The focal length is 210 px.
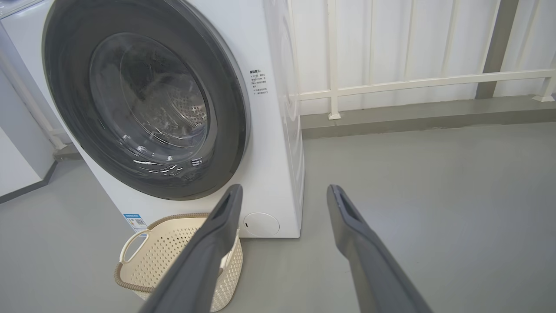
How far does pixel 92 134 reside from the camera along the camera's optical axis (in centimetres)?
48.7

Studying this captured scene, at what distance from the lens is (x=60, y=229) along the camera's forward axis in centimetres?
82.5

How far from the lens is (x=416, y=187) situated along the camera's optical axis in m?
0.721

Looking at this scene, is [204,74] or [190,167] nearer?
[204,74]

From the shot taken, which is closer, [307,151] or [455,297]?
[455,297]

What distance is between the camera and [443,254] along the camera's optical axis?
19.60 inches

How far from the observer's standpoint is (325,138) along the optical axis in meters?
1.191

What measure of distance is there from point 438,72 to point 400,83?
7.68 inches

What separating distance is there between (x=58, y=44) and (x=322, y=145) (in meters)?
0.995

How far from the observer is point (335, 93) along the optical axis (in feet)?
3.501

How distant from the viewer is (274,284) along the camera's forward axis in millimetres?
504

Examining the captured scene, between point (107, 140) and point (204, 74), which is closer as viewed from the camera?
point (204, 74)

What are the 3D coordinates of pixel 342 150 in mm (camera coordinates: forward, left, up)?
(1048, -320, 27)

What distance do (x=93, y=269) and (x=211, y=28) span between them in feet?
2.567

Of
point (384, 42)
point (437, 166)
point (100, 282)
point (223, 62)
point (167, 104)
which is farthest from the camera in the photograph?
point (384, 42)

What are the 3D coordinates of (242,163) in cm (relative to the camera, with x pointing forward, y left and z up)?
(48.8, 8.1, -1.8)

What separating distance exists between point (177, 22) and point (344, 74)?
3.091 feet

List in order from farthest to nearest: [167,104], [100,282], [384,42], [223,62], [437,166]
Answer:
1. [384,42]
2. [437,166]
3. [100,282]
4. [167,104]
5. [223,62]

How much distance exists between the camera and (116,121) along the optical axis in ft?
1.659

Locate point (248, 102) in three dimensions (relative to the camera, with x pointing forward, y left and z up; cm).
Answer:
(41.1, 5.7, 10.3)

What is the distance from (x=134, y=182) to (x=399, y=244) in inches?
27.26

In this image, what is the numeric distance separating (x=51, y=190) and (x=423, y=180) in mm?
1877

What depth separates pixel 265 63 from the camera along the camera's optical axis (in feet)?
1.244
